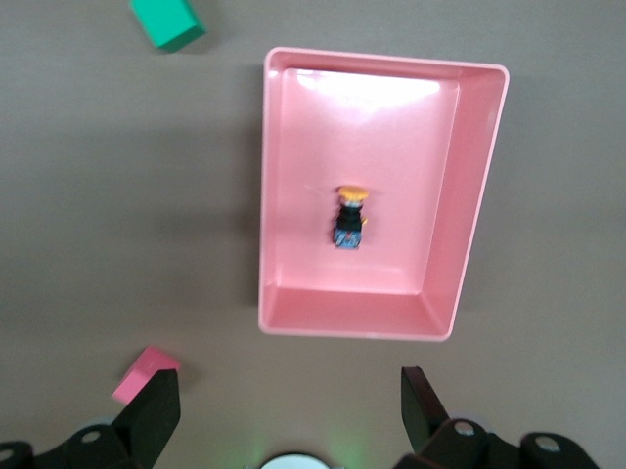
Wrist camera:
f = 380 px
The camera sees the tray @ <473, 205> at a depth of 431mm.
The z-distance from the camera to the toy figurine @ <349, 218> is 491mm.
From the spot at pixel <287, 16> to the spot at pixel <134, 63> it is 191mm.
